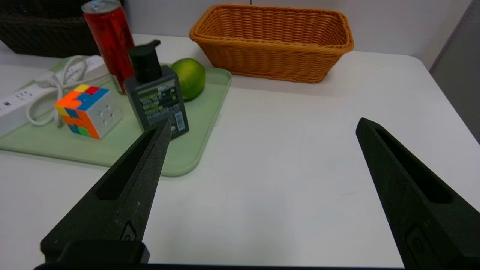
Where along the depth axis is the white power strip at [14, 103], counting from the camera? 37.7 cm
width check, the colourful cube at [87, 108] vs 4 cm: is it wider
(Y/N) Y
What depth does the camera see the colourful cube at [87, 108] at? 33.0 cm
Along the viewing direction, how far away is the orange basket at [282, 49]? 40.3 cm
